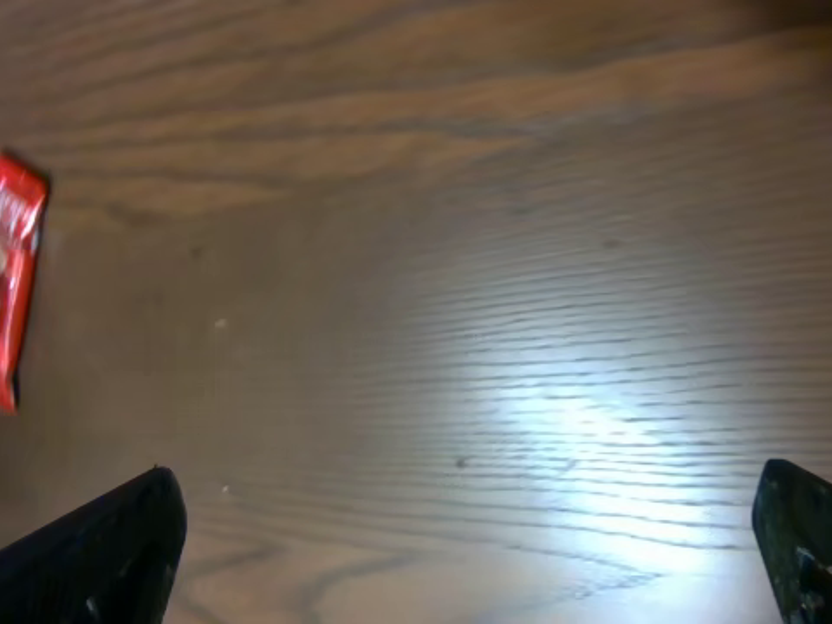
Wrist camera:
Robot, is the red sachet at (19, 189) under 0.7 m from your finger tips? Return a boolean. True
